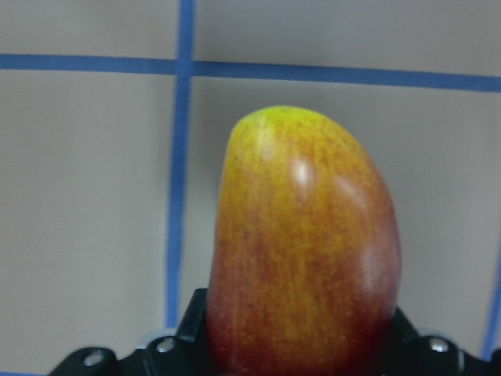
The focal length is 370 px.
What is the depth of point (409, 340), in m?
0.11
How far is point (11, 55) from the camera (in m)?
0.22
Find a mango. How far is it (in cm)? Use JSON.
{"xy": [305, 251], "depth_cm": 11.6}
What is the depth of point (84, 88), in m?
0.23
